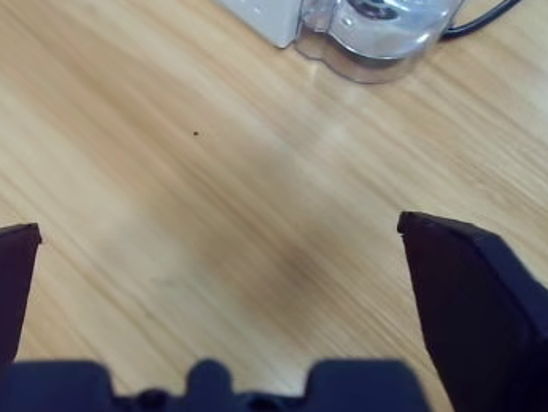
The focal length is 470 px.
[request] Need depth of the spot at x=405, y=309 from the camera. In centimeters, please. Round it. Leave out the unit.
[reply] 26
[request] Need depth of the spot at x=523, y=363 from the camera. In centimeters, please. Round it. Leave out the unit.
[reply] 8
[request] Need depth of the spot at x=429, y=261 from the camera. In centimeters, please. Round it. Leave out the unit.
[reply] 11
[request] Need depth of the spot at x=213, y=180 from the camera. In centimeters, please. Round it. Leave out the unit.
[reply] 28
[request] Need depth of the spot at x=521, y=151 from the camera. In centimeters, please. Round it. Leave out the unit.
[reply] 29
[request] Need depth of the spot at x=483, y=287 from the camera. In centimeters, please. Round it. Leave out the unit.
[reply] 9
